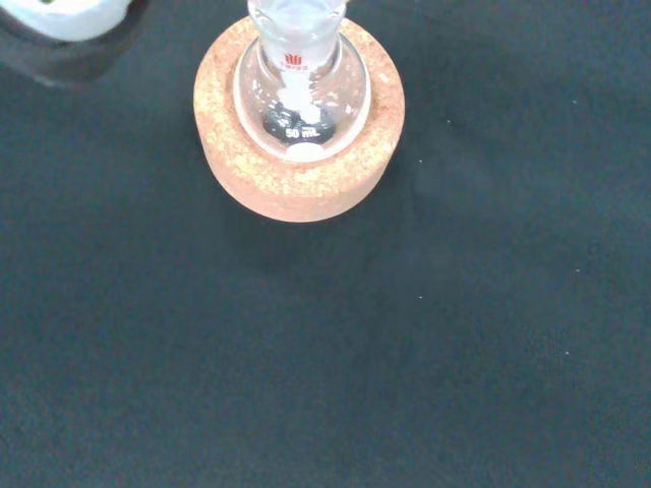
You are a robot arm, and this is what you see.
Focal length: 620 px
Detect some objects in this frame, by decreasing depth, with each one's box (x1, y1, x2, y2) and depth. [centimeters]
1. cork ring stand: [194, 17, 405, 223], 22.1 cm
2. clear glass flask: [233, 0, 371, 163], 20.7 cm

